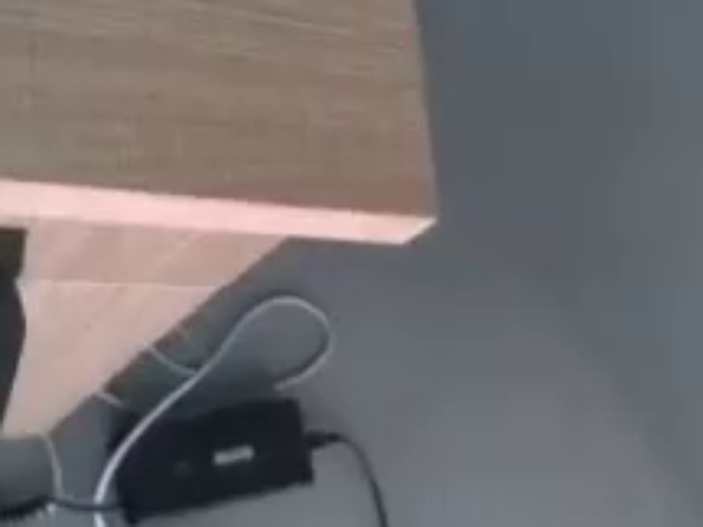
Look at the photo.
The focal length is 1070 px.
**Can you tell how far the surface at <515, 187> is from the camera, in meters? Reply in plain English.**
The surface at <515, 187> is at a depth of 1.45 metres.

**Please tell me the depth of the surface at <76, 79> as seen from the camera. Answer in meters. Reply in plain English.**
The surface at <76, 79> lies at roughly 0.36 metres from the camera.

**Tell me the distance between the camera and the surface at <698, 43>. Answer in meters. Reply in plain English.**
The estimated depth of the surface at <698, 43> from the camera is 1.72 metres.

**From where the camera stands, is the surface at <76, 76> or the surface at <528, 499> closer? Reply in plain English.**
Of the surface at <76, 76> and the surface at <528, 499>, the lower depth value goes to the surface at <76, 76>.

